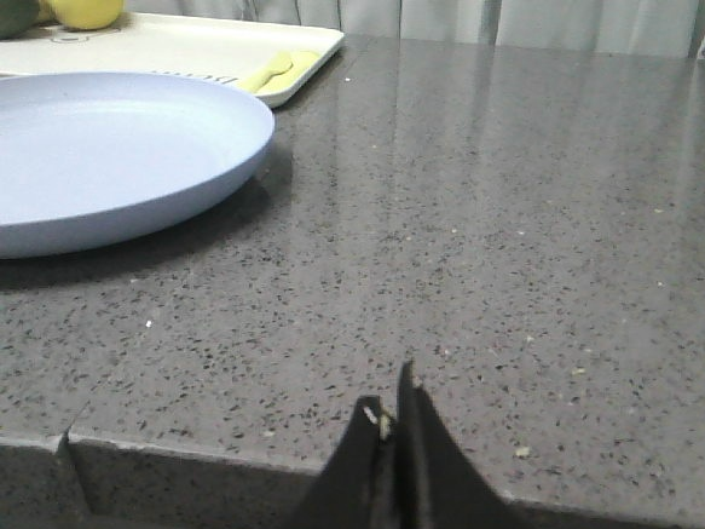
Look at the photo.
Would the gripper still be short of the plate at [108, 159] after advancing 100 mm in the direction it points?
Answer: Yes
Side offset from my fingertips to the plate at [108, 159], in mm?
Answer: That's 172 mm left.
